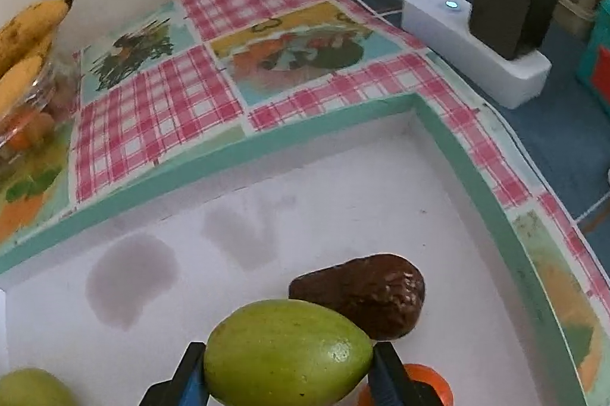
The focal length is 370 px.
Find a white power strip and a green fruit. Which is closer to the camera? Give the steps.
White power strip: at (435, 16), depth ≈ 20.0 cm
Green fruit: at (280, 359), depth ≈ 9.7 cm
Depths: 9.7 < 20.0
Closer to the camera: green fruit
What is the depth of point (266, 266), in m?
0.17
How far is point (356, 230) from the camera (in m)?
0.17
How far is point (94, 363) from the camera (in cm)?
16.9
